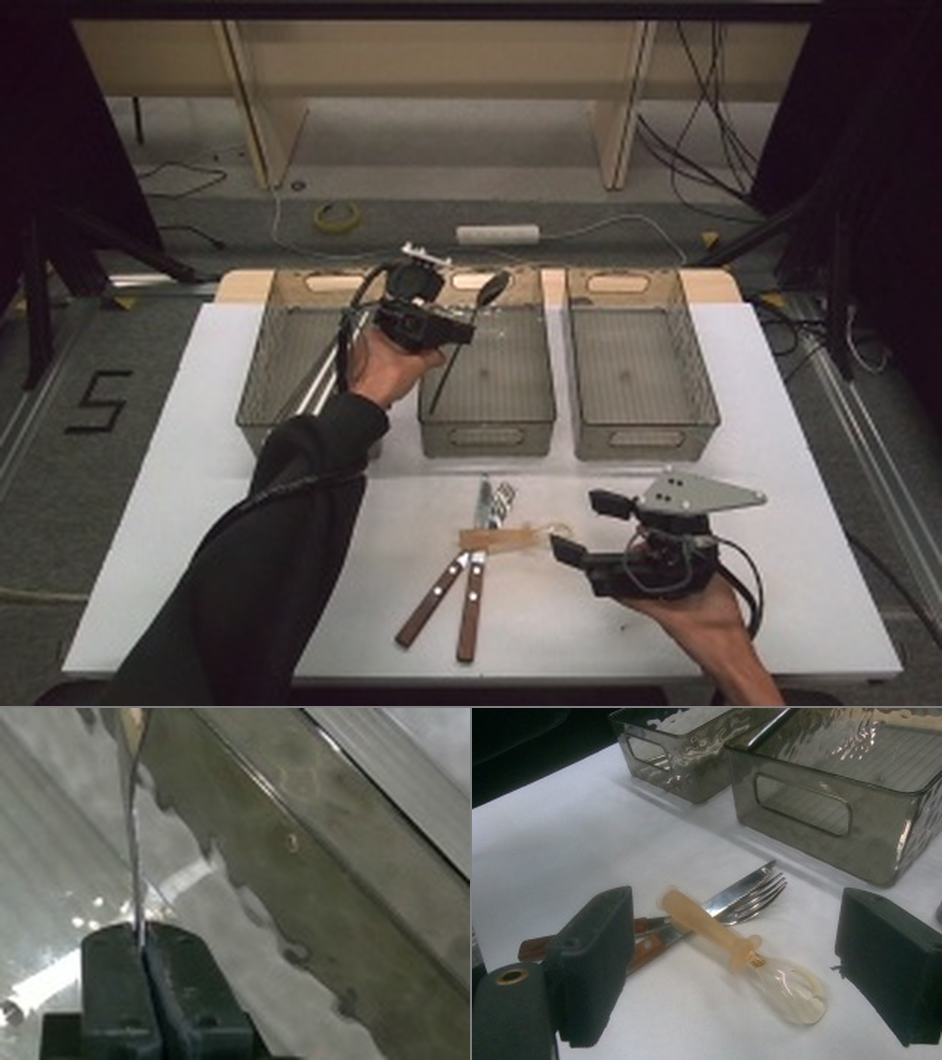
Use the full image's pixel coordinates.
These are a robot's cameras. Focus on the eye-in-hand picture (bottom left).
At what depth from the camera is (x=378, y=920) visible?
0.191 metres

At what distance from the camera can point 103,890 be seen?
239mm

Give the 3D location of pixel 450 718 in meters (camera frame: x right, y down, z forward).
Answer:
(0.100, -0.079, 0.352)

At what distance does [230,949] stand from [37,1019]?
0.077 m

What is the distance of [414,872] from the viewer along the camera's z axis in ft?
0.695

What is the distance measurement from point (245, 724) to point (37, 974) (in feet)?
0.341

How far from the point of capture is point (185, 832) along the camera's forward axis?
0.825 ft

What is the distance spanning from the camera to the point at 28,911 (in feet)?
0.725

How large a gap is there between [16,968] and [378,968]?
112mm

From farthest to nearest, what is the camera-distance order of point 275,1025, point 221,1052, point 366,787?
point 275,1025
point 366,787
point 221,1052

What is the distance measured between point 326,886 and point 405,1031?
4.8 centimetres

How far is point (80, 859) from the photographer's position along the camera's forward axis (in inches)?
9.52

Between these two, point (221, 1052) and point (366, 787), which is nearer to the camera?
point (221, 1052)

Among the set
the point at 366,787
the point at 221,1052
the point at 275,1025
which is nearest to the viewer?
the point at 221,1052

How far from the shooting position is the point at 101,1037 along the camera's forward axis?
7.7cm

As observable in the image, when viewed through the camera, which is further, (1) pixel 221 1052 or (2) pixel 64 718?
(2) pixel 64 718

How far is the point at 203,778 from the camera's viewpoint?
8.48 inches

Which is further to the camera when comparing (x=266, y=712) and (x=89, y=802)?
(x=89, y=802)

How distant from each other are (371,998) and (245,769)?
0.254ft

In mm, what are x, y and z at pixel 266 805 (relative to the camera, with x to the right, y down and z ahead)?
(8, -23, 200)

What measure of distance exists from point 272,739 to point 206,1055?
15.6 centimetres

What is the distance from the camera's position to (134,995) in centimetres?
8.8

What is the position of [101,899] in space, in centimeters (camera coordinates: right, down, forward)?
(-4.9, 0.5, 23.7)
